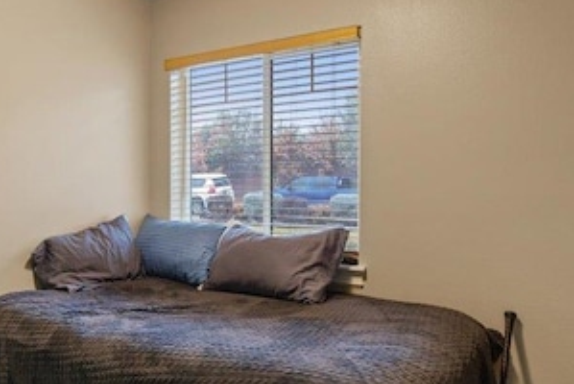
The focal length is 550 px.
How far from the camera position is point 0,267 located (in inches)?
96.9

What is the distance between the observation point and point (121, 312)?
2.20 m

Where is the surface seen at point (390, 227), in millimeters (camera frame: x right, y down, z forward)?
(476, 176, 2792)

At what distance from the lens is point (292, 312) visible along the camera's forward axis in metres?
2.39

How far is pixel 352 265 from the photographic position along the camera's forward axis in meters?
2.87

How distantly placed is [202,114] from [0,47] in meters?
1.27

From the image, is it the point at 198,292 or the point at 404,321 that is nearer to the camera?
the point at 404,321

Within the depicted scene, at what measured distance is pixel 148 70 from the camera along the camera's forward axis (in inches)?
136

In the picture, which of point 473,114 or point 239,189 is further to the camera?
point 239,189

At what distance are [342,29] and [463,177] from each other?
93cm

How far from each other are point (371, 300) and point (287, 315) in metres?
0.53

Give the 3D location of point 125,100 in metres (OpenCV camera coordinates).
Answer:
(-1.01, -0.56, 3.27)

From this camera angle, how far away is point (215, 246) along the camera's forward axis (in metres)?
2.95

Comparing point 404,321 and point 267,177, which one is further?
point 267,177

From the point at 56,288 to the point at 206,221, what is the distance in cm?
106

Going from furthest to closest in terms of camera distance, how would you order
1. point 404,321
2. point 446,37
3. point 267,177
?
point 267,177
point 446,37
point 404,321

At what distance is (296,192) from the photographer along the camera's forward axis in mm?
3114

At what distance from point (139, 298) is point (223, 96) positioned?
4.59ft

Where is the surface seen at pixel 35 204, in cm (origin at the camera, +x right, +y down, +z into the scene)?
(-130, 6, 264)

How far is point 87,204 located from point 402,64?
5.94 feet

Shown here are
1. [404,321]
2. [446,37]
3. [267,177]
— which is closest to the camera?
[404,321]

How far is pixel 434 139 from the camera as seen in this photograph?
2.70 metres

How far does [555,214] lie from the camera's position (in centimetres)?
247
